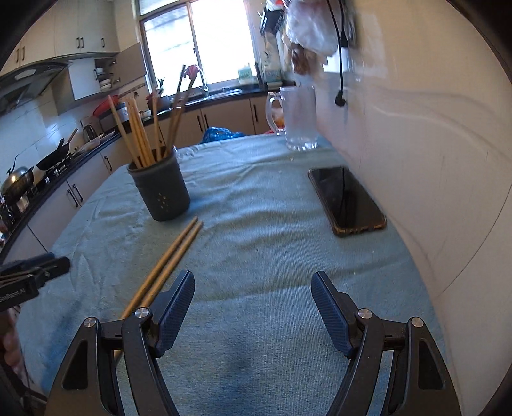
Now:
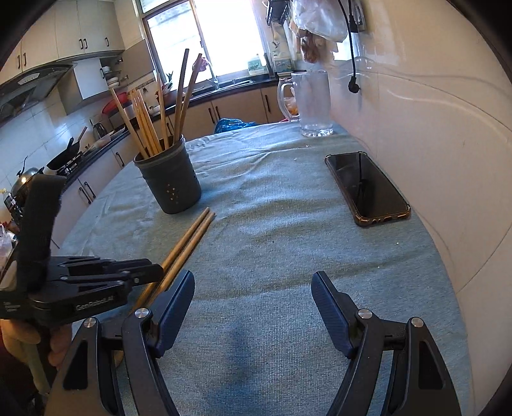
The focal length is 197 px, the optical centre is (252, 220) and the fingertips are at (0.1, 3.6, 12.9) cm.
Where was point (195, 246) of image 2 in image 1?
[184, 252]
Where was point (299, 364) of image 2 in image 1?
[282, 359]
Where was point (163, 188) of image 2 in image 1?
[154, 196]
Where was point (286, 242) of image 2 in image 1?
[269, 250]
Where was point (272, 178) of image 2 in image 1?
[257, 190]
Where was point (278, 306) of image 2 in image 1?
[262, 308]
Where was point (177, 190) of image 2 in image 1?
[168, 199]
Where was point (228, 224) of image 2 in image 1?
[215, 232]
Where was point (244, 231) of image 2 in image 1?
[230, 239]
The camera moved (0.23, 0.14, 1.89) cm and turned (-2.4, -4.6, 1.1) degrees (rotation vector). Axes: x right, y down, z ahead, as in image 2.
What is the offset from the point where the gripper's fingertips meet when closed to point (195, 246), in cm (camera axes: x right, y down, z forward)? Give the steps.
In image 1: (184, 252)
Lens distortion: small
Corrected for the turn = (184, 252) rotated by (2.4, 4.6, -1.1) degrees = (202, 244)
Disparity in x = 202 − 195 = 7 px, too small to triangulate
Depth ≈ 23.1 cm
Right of the camera ≈ -6.9 cm
Down from the camera ≈ 3.1 cm
From the fingertips = (right, down, depth) − fingertips = (-6.9, 3.1, 23.1) − (0.1, 3.6, 12.9) = (-7.0, -0.5, 10.2) cm
Would closing now pinch that exact spot? no
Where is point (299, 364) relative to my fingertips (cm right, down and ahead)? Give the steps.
In image 1: (282, 359)
Lens distortion: too large to triangulate
Depth ≈ 11.4 cm
Right of the camera ≈ 3.5 cm
Down from the camera ≈ 10.6 cm
From the fingertips = (right, down, depth) − fingertips = (3.5, 10.6, 11.4) − (0.1, 3.6, 12.9) = (3.4, 7.0, -1.5) cm
Would closing now pinch that exact spot? no
